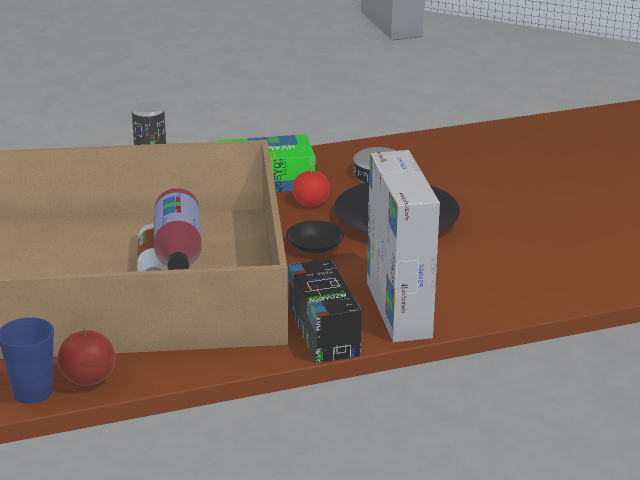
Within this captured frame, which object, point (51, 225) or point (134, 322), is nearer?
point (134, 322)

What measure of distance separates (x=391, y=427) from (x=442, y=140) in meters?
0.651

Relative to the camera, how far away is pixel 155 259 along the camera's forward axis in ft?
6.568

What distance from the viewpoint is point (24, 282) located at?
1.806m

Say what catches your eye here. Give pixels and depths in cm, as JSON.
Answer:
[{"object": "cup", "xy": [28, 358], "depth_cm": 172.8}, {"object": "bottle", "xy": [177, 229], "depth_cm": 195.5}]

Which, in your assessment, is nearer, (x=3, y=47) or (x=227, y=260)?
(x=227, y=260)

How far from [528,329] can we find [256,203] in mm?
518

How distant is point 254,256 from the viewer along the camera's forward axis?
2.097 m

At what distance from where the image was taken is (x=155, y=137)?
225.8 centimetres

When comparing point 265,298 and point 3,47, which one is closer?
point 265,298

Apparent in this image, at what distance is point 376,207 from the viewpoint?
1.924 metres

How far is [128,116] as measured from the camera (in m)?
4.135

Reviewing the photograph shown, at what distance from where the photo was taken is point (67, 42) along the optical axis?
4.662m

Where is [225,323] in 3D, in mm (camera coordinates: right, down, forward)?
(-126, 112, 1866)

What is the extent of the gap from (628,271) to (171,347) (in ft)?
2.267

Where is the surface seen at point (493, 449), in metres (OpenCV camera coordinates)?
(0.341, 0.411, 2.742)

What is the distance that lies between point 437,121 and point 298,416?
4.961ft

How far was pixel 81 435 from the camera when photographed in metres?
2.776
